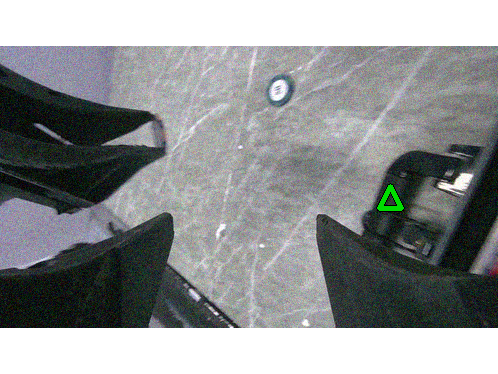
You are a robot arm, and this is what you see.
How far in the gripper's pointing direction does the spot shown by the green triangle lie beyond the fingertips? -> About 5.6 cm.
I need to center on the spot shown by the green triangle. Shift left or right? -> Right.
